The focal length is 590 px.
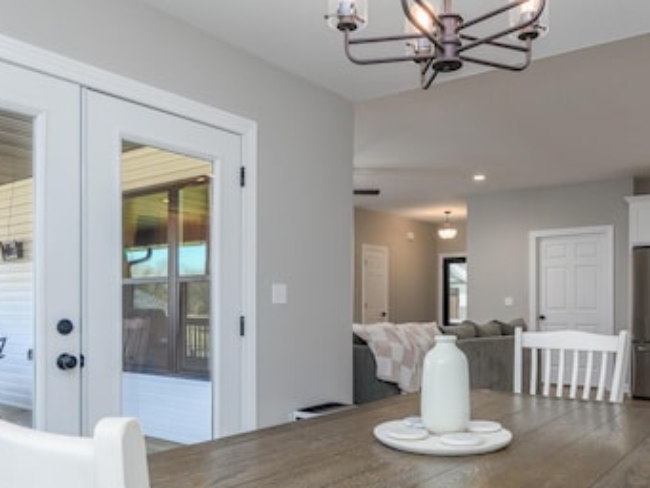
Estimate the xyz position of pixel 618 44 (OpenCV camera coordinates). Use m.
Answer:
(1.70, -1.14, 3.45)

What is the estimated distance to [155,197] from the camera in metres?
2.79

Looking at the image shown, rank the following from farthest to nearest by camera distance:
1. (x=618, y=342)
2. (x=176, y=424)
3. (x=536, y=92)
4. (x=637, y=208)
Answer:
1. (x=637, y=208)
2. (x=536, y=92)
3. (x=176, y=424)
4. (x=618, y=342)

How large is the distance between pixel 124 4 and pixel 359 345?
3.10m

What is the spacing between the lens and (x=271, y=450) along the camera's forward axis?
1.44 meters

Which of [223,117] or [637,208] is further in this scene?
[637,208]

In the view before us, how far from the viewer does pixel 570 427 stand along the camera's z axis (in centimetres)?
166

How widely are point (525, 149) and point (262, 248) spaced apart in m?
3.60

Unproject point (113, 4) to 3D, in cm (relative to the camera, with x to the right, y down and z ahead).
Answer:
(-90, -102, 263)

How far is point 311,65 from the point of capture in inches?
133

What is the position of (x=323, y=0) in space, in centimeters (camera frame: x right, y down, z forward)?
(0, -106, 268)

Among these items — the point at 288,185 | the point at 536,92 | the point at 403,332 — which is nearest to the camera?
the point at 288,185

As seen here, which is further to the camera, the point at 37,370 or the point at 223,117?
the point at 223,117

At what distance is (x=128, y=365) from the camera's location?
259cm

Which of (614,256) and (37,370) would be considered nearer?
(37,370)

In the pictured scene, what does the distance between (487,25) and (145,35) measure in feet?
5.24

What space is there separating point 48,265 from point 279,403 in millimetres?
1496

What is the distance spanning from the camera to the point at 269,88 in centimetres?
336

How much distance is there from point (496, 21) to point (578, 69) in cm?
129

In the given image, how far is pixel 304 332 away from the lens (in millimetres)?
3475

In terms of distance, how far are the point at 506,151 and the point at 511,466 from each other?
5018mm

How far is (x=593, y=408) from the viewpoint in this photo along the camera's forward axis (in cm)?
195

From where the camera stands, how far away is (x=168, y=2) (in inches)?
107
